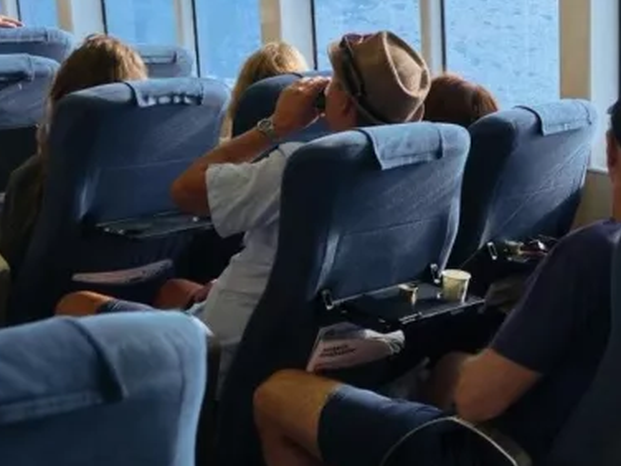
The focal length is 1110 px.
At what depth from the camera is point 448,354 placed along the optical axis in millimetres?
2555

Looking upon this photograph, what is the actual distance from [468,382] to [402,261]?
450 millimetres

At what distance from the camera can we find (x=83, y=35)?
644 centimetres

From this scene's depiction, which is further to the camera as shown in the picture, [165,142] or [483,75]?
[483,75]

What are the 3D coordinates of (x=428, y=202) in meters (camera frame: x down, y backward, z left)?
(-0.06, -2.33, -0.25)

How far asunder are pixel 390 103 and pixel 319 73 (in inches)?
27.8

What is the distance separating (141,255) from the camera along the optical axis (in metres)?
3.07

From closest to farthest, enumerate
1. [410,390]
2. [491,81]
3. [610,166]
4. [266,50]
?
[610,166] < [410,390] < [266,50] < [491,81]

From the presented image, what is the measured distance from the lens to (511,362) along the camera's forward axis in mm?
1923

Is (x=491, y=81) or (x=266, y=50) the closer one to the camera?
(x=266, y=50)

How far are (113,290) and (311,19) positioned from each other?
2.49m

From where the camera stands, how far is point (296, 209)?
7.04ft

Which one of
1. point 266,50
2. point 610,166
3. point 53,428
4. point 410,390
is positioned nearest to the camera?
point 53,428

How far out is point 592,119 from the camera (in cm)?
282

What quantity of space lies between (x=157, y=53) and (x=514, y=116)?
6.60 ft

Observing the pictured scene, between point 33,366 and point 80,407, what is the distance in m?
0.07

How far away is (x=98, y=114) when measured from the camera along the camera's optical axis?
8.79 feet

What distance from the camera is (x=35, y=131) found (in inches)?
132

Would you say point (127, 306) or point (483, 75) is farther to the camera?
point (483, 75)

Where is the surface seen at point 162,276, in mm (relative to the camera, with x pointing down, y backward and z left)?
(111, -3134, 385)

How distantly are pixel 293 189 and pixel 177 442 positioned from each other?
0.85 metres

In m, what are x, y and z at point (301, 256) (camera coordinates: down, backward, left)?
(0.04, -2.19, 0.01)

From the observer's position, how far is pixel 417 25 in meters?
4.58
